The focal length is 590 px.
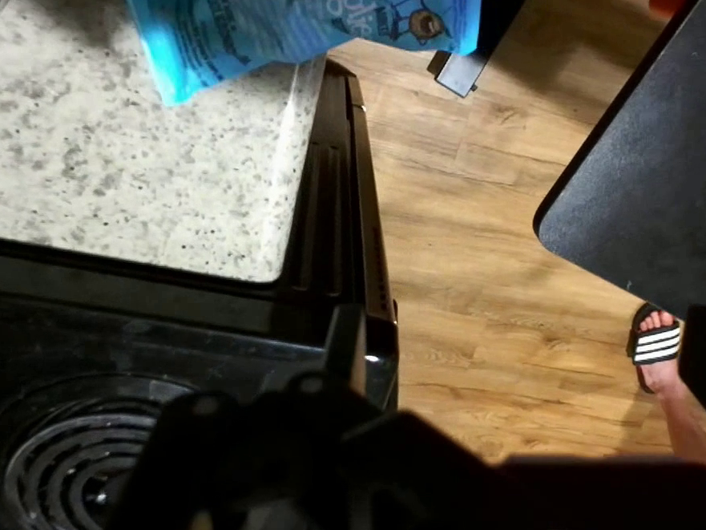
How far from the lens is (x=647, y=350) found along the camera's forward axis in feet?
4.767

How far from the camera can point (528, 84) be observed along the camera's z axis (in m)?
1.198

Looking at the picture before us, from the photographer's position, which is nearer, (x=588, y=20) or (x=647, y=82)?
(x=647, y=82)

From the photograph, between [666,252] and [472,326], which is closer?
[666,252]

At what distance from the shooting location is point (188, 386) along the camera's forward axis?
0.382 m

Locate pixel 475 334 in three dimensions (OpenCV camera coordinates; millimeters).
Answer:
(321, 182, 1512)

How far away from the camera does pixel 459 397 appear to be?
5.291 feet

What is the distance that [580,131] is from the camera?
1248mm

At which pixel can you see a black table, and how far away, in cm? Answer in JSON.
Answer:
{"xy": [679, 178], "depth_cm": 38.0}

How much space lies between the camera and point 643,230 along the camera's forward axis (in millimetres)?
399

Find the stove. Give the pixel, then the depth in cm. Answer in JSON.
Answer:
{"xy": [116, 322], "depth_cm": 35.6}

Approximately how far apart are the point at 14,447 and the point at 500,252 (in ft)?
3.792

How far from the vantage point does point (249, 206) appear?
373 millimetres

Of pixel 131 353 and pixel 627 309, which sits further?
pixel 627 309

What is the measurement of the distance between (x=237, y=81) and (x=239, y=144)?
3.6 centimetres

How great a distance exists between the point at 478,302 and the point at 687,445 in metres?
0.595

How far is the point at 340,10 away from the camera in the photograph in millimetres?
284

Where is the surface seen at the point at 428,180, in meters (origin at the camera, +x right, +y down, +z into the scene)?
(0.169, -0.190, 1.298)

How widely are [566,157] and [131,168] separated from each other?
111.5cm
